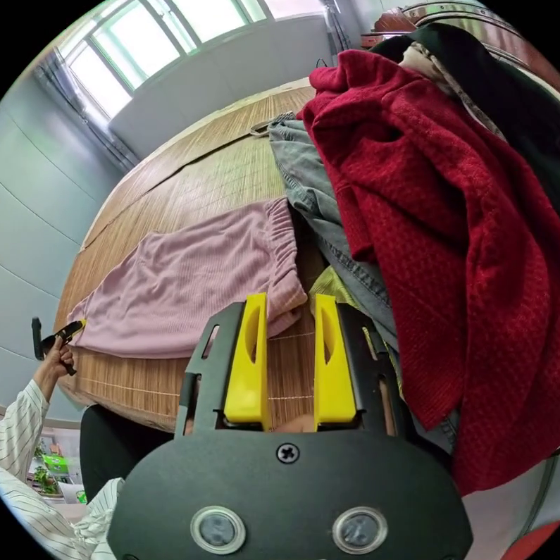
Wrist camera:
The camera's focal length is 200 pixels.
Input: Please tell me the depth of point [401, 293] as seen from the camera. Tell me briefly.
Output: Around 16.7 cm.
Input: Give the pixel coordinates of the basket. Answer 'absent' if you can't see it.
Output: absent
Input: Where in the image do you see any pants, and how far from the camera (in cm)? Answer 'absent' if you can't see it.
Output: [200, 278], 39.9 cm
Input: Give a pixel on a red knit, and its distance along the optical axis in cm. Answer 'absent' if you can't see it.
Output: [446, 243], 14.0 cm
